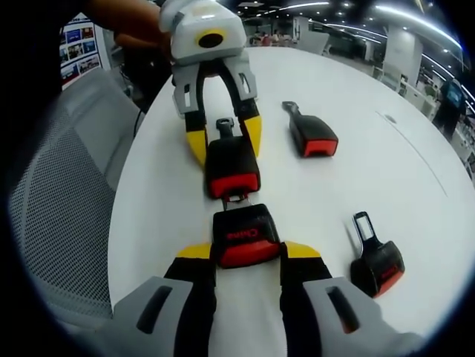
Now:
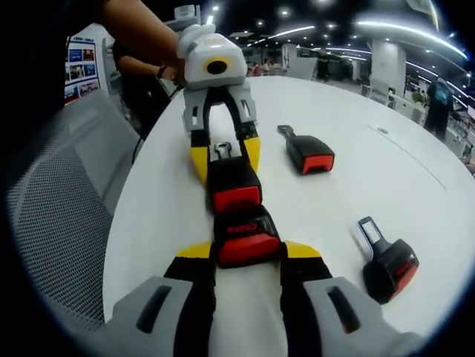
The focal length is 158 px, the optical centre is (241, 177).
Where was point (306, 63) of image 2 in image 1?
[318, 38]
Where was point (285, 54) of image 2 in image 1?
[296, 26]
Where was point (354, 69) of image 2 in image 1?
[367, 50]
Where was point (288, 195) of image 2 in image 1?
[287, 178]
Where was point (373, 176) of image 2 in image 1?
[375, 168]
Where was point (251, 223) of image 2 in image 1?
moved
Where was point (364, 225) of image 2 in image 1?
[358, 220]
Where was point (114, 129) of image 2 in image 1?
[114, 105]
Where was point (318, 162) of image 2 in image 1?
[320, 146]
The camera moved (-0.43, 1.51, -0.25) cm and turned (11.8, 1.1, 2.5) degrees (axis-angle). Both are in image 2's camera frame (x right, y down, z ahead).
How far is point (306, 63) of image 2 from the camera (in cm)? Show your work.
In image 1: (318, 38)
Lens distortion: too large to triangulate
Estimated depth ≈ 118.2 cm
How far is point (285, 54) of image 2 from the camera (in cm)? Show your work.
In image 1: (296, 26)
Lens distortion: too large to triangulate
Estimated depth ≈ 440.1 cm
